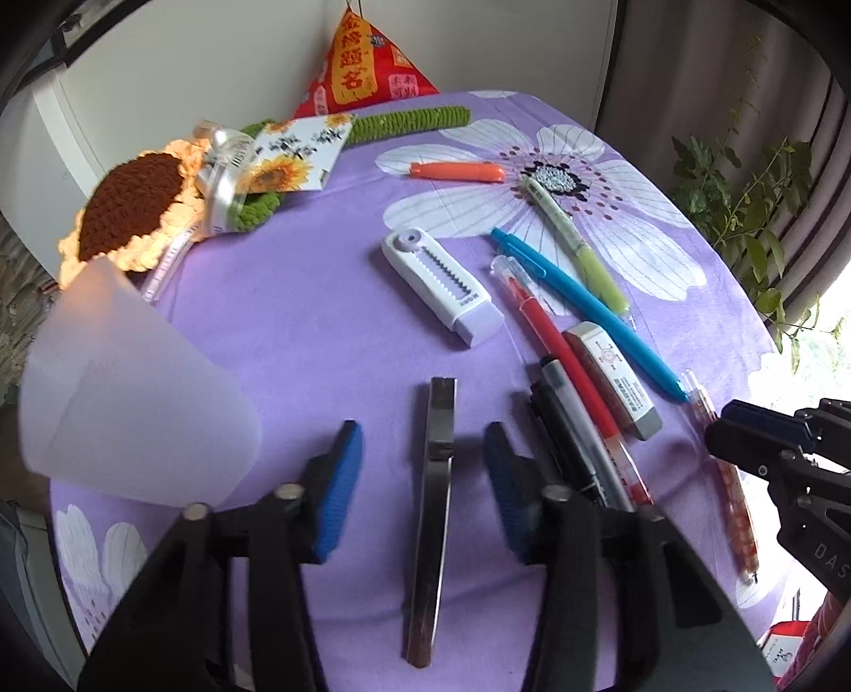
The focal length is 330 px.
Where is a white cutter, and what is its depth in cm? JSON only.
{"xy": [442, 285], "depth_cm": 14.9}
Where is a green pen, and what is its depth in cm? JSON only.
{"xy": [577, 245], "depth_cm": 17.0}
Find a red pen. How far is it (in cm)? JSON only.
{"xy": [564, 352], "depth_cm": 13.9}
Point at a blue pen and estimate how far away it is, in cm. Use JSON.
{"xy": [585, 314], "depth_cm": 15.3}
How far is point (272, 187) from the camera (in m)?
0.18
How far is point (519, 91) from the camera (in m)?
0.49
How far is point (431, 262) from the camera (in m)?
0.16
